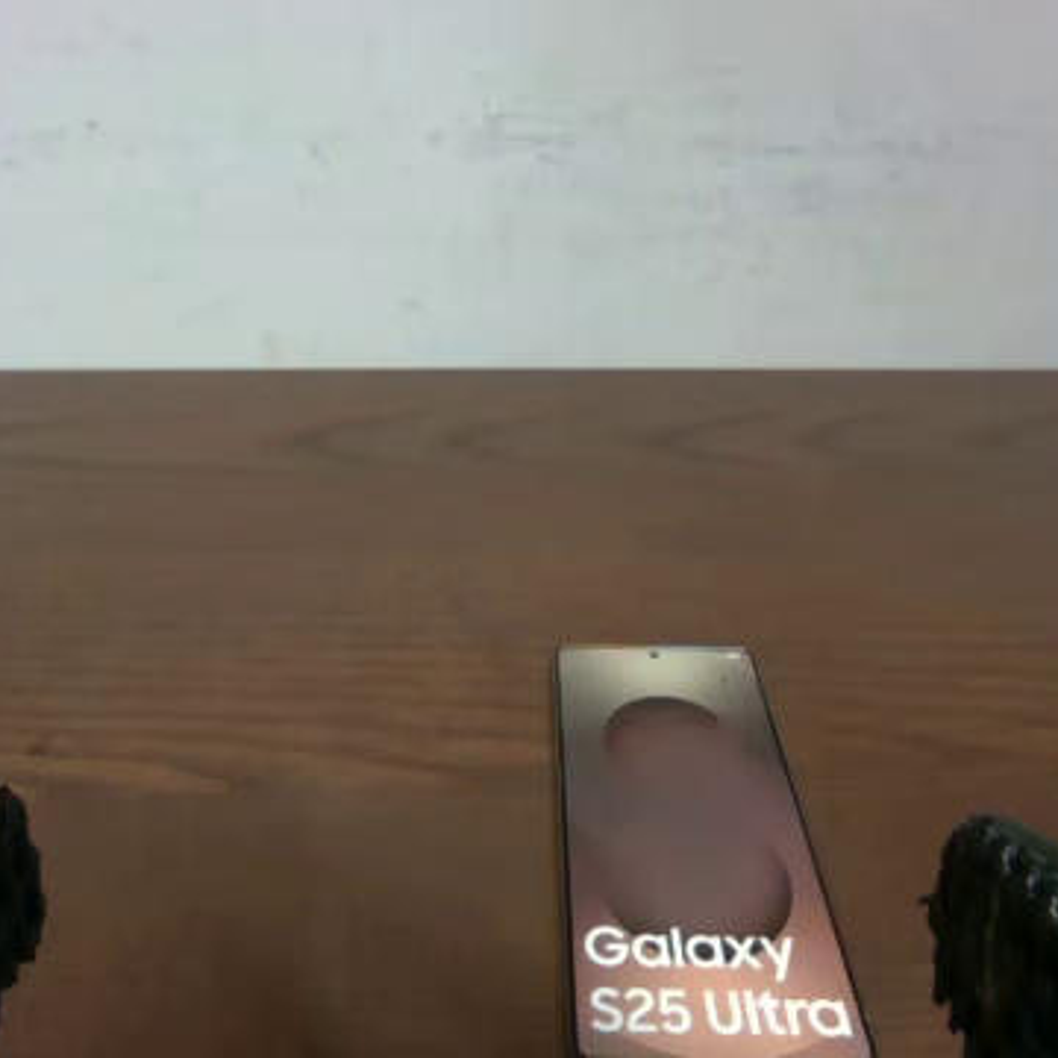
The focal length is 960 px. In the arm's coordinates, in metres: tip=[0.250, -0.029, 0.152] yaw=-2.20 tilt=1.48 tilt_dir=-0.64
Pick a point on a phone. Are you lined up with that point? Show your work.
Phone: pixel (706, 965)
Where the gripper would land if it went straight down: below the picture
Offset right in the picture ~ 0.066 m
Offset up in the picture ~ 0.094 m
Picture right, in the arm's axes = (cos(yaw), sin(yaw)) = (cos(-2.20), sin(-2.20)) = (-0.589, -0.808)
Picture up, in the arm's axes = (-sin(yaw), cos(yaw)) = (0.808, -0.589)
Move = offset right * picture right + offset up * picture up = 0.066 * (-0.589, -0.808) + 0.094 * (0.808, -0.589) = (0.037, -0.109) m
New position = tip + move = (0.250, -0.029) + (0.037, -0.109) = (0.287, -0.138) m
Distance to move = sqrt(0.037**2 + (-0.109)**2) = 0.115 m
Lined up (within 0.02 m)? 0.115 >= 0.02, so no
